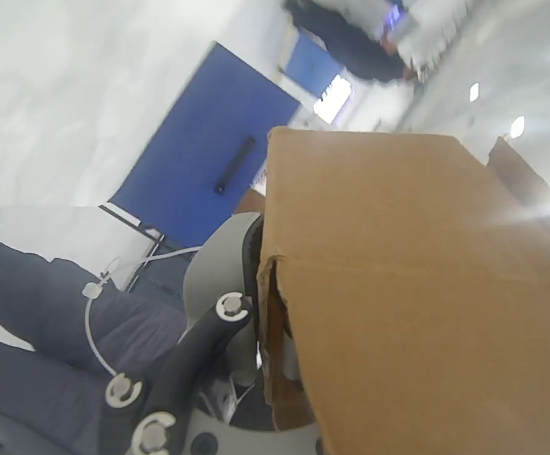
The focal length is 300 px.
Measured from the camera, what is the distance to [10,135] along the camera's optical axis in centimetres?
23.2

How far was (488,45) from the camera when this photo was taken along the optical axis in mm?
5096

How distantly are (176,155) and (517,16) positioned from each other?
6.45 meters

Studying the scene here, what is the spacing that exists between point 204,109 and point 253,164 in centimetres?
14.7

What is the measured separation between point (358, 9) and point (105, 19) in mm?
4238

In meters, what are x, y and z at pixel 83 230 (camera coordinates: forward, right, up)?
(2.207, -1.463, -0.022)

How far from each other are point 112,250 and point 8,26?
3370 millimetres

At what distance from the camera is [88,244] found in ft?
7.91

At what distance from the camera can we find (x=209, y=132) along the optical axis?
24.24 inches

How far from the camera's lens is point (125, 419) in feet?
0.21

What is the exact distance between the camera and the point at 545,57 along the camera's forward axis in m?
4.16

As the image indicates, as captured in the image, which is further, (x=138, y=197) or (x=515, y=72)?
(x=515, y=72)

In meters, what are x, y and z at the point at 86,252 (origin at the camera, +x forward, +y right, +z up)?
(2.471, -1.616, -0.210)

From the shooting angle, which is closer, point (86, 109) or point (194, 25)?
point (86, 109)

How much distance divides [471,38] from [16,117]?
7.17 meters

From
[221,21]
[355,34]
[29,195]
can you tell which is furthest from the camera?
[355,34]

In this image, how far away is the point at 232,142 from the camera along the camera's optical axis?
631 mm

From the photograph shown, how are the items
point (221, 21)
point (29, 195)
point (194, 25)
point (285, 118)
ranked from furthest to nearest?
point (285, 118)
point (221, 21)
point (194, 25)
point (29, 195)

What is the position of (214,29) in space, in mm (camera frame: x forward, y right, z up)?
(490, -100, 324)

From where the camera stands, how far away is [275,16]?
356.6 centimetres

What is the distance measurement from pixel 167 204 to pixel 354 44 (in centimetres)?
345.3

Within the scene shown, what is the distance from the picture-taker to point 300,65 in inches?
201.57

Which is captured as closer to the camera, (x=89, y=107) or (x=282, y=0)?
(x=89, y=107)
